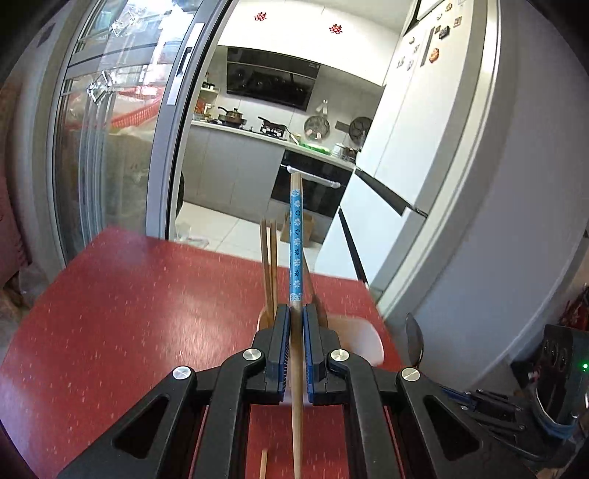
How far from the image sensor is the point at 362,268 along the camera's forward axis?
31.03 inches

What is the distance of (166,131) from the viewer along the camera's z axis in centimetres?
40.9

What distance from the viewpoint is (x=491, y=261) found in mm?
438

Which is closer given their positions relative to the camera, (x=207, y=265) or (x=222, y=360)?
(x=222, y=360)

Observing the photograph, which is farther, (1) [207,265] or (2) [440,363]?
(2) [440,363]

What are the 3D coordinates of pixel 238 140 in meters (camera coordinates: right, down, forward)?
(-0.492, -0.936, 1.710)

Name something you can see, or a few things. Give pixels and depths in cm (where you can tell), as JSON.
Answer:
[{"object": "red speckled table", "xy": [129, 313], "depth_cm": 30.4}, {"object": "holder", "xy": [363, 337], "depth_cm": 29.4}, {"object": "glass sliding door", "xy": [122, 129]}, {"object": "white fridge", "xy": [423, 129], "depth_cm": 55.7}]

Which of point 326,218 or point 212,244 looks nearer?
point 212,244

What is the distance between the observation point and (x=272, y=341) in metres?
0.086

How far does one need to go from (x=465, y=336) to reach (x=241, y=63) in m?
2.556

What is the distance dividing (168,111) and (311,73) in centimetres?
178.8

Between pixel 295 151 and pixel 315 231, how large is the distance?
29.15 inches

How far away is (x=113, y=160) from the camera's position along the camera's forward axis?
0.497m

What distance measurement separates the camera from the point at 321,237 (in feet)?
6.883

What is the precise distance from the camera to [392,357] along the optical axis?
1.359ft

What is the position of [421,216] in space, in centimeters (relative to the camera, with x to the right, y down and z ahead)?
(34.6, -9.7, 56.1)

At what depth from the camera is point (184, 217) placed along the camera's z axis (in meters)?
1.758

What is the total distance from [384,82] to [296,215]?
2.105 metres
